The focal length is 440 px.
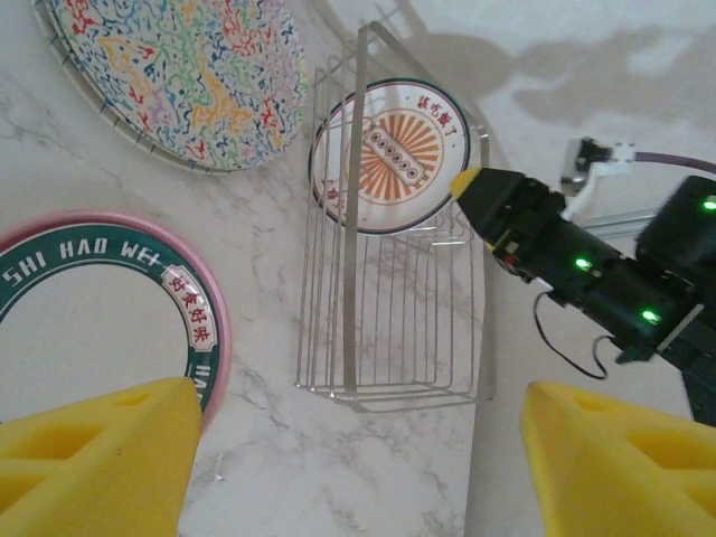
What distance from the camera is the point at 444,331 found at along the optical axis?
0.735 meters

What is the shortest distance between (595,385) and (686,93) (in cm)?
46.7

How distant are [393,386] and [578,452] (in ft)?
1.807

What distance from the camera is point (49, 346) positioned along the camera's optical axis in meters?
0.293

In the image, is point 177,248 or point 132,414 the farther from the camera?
point 177,248

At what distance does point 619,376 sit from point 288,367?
58.7 centimetres

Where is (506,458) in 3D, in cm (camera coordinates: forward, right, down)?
(78.0, 26.8, 34.4)

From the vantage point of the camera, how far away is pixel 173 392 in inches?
3.33

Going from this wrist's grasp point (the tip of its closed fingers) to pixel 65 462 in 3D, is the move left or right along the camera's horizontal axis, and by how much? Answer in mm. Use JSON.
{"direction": "left", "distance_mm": 42}

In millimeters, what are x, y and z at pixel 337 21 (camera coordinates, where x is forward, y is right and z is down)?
(570, -25, -321)

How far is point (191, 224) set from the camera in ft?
1.284

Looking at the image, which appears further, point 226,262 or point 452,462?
point 452,462

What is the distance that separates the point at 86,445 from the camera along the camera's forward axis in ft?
0.223

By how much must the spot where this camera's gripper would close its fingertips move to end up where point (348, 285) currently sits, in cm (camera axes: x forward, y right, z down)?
(29.0, -0.8, -1.3)

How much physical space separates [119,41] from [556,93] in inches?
21.08

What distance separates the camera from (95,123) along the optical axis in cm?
33.5

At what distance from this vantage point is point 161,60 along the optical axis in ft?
1.203

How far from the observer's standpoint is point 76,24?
12.28 inches

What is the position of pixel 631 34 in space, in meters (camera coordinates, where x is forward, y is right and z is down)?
(0.504, 0.320, -0.270)

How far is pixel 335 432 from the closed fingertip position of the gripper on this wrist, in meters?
0.443

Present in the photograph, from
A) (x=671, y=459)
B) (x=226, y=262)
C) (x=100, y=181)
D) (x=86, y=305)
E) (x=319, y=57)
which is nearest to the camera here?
(x=671, y=459)

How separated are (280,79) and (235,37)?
61mm

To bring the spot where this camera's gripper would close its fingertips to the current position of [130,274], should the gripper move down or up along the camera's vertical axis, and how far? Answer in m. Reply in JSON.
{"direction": "up", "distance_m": 0.024}

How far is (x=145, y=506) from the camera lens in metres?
0.074

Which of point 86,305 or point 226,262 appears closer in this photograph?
point 86,305

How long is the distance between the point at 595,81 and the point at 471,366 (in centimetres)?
49.6

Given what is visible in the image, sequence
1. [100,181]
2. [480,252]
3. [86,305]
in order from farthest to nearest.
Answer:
[480,252] > [100,181] > [86,305]
